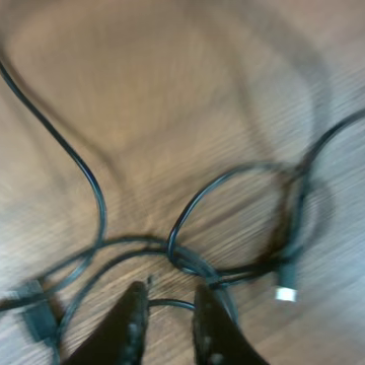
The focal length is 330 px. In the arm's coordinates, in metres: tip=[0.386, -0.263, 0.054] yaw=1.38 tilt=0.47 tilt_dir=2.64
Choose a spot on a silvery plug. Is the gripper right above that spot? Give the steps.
Silvery plug: pixel (286, 294)
Where the gripper would land: (151, 249)
Gap right in the picture ≈ 0.074 m
Gap up in the picture ≈ -0.026 m
Picture right, in the arm's axes = (cos(yaw), sin(yaw)) = (cos(1.38), sin(1.38)) = (0.190, 0.982)
Picture up, in the arm's axes = (-sin(yaw), cos(yaw)) = (-0.982, 0.190)
Move = gap right × picture right + gap up × picture up = 0.074 × (0.190, 0.982) + (-0.026) × (-0.982, 0.190) = (0.040, 0.068) m
Target = tip + move = (0.386, -0.263) + (0.040, 0.068) = (0.426, -0.195) m
Distance to move = √(0.040² + 0.068²) = 0.079 m
Lined up (within 0.02 m)? 0.079 ≥ 0.02, so no
